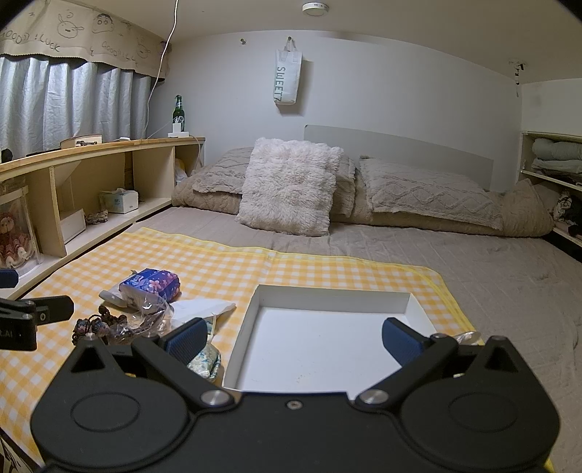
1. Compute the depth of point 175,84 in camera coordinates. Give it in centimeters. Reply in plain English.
In this image, the depth of point 175,84 is roughly 123.5 cm.
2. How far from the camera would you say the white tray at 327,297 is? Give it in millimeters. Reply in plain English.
Along the camera's viewing axis, the white tray at 327,297 is 522 mm out.
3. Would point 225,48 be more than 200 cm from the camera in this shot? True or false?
false
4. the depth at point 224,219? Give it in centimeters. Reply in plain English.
In camera coordinates, point 224,219 has a depth of 104.3 cm.
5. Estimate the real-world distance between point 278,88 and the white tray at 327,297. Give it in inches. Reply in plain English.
Point 278,88 and the white tray at 327,297 are 43.5 in apart.
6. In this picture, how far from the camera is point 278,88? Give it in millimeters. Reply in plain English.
The depth of point 278,88 is 1153 mm.
